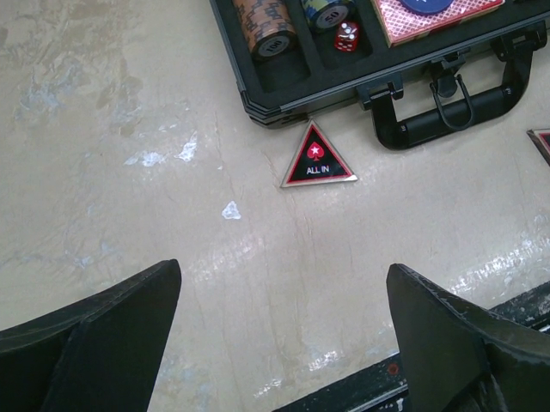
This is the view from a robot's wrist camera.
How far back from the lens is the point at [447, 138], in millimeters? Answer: Approximately 328 mm.
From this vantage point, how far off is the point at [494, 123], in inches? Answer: I'd say 12.7 in.
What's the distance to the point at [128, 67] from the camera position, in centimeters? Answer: Roughly 36.2 cm.
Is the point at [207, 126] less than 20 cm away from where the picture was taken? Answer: nope
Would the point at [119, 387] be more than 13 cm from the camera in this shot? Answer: nope
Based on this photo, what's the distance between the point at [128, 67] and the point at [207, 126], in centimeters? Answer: I'd say 9.7 cm.
